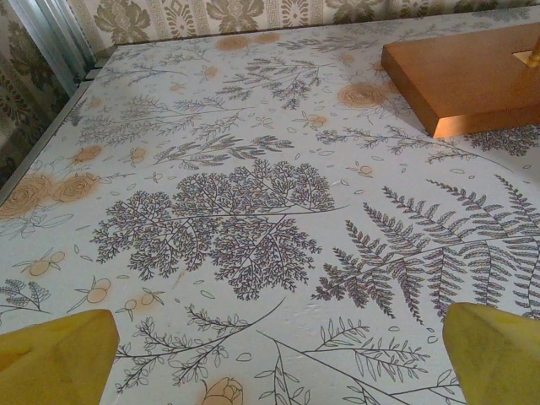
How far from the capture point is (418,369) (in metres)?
0.14

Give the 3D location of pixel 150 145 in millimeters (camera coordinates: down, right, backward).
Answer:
(-47, -100, -269)

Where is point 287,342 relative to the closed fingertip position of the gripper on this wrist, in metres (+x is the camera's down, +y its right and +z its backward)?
(0.032, 0.005, -0.062)

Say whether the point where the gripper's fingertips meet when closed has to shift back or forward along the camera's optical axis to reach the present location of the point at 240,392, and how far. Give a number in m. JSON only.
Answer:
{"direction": "forward", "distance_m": 0.050}

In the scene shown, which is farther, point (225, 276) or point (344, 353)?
point (225, 276)

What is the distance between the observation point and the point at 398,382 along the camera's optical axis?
14.0 cm

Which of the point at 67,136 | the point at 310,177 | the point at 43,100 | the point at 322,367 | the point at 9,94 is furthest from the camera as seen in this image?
the point at 43,100

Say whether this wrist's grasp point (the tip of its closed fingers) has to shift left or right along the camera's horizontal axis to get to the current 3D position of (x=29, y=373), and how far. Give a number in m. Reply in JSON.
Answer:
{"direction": "left", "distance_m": 0.049}

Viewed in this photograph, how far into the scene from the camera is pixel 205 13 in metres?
0.40

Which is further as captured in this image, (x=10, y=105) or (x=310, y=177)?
(x=10, y=105)

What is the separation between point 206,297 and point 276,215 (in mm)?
65

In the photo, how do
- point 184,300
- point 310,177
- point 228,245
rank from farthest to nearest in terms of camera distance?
point 310,177 → point 228,245 → point 184,300

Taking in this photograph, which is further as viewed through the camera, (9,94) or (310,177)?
(9,94)

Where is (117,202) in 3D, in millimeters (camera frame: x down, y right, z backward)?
(-1, -109, -229)

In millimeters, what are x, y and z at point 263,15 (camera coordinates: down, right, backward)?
(-229, -11, -398)

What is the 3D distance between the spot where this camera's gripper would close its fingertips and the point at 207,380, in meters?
0.08

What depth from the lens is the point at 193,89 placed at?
322 mm

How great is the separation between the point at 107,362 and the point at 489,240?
0.19 meters

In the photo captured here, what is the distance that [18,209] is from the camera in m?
0.23

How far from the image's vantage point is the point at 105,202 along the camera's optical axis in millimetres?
231

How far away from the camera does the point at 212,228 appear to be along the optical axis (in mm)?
206

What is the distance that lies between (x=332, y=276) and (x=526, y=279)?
0.10m

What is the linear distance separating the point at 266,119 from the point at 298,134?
35 mm

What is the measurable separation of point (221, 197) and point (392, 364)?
5.48 inches

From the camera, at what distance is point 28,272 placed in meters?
0.20

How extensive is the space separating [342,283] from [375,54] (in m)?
0.26

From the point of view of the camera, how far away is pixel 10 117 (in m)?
0.34
